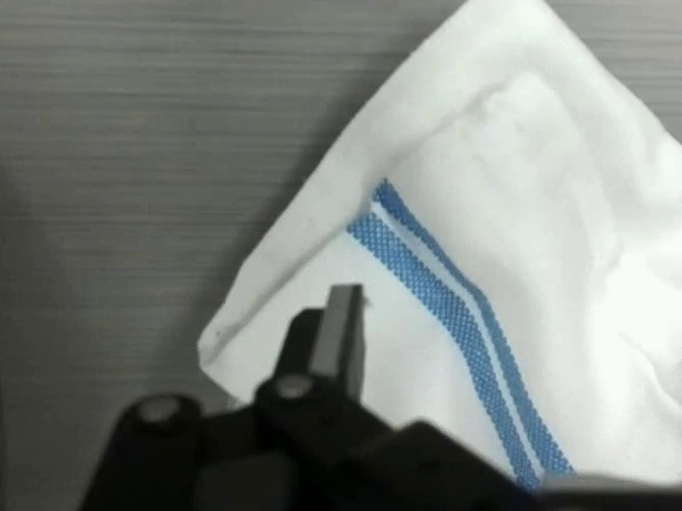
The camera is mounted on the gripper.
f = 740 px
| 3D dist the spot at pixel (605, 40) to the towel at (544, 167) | 5.4 centimeters. |
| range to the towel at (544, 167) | 22.3 centimeters. |
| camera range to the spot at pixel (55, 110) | 25.1 centimeters. |
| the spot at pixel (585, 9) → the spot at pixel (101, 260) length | 18.3 centimeters. |
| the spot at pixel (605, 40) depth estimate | 23.9 centimeters. |
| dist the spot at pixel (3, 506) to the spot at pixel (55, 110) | 12.3 centimeters. |
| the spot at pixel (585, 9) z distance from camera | 23.7 centimeters. |
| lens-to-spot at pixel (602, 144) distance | 22.4 centimeters. |
